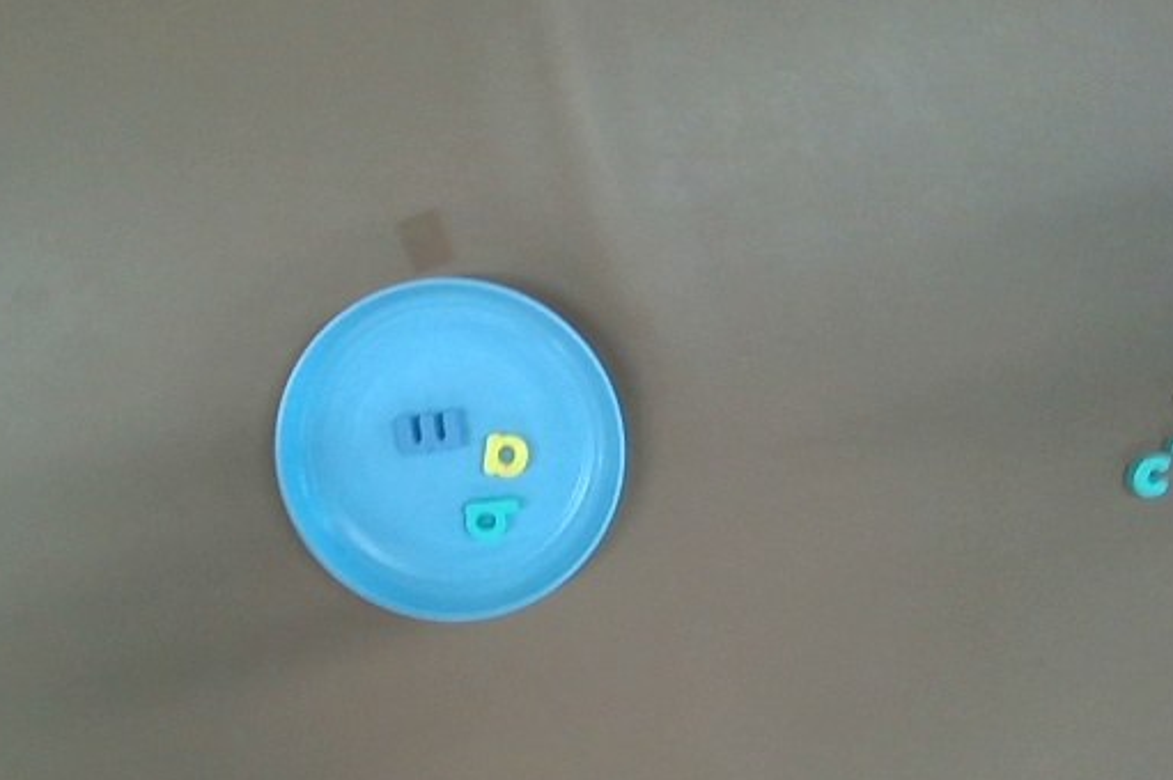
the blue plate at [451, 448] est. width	19.6 cm
